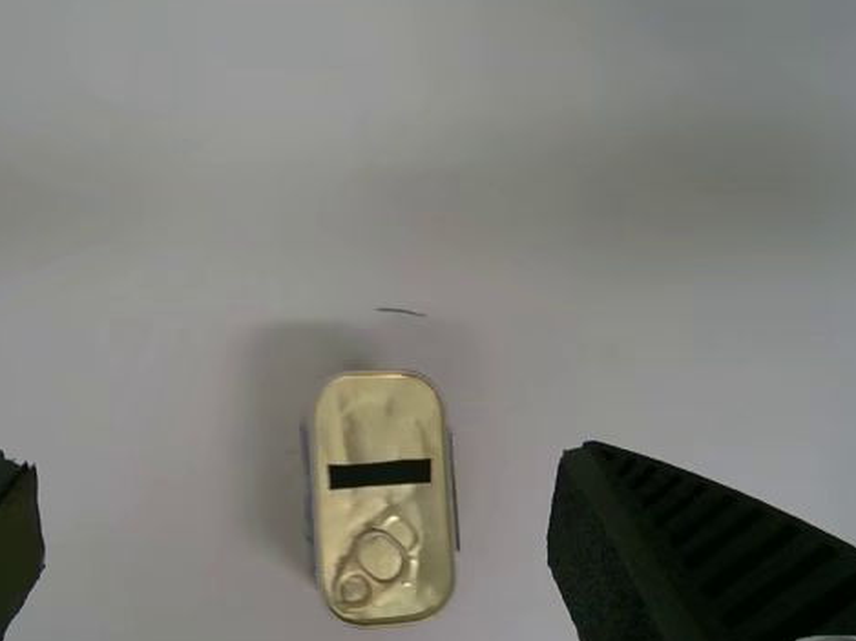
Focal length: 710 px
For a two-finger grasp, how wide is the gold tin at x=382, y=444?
Around 0.056 m, I'd say.

